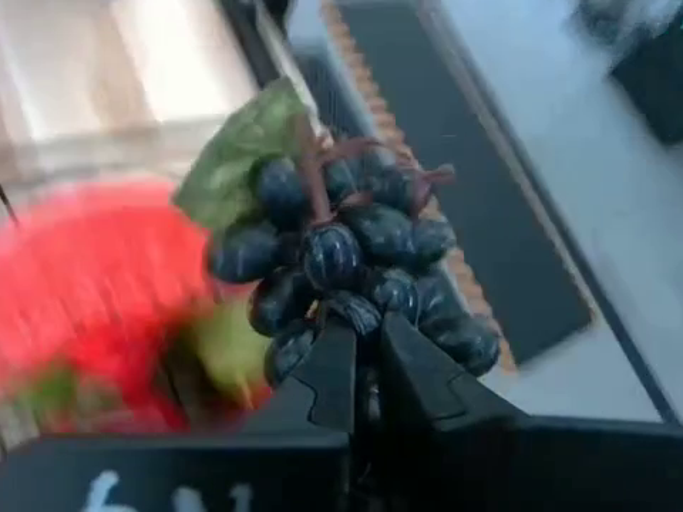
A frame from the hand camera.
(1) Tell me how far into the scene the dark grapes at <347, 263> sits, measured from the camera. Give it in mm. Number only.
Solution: 114
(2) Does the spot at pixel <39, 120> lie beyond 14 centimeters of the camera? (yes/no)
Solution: Yes.
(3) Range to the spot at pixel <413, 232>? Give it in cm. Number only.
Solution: 12.5
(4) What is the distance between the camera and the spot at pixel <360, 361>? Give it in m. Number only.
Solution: 0.099
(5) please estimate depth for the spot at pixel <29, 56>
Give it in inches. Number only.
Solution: 13.8
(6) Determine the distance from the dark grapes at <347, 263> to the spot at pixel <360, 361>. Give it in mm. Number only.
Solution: 26
